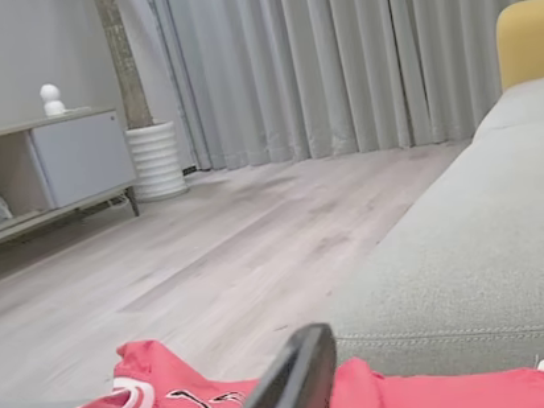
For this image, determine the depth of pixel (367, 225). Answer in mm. 2250 millimeters
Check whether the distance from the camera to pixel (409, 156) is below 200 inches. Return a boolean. True
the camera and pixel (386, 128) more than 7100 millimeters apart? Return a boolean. False
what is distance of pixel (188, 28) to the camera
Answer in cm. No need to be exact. 406 centimeters
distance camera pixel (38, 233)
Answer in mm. 3285 millimeters
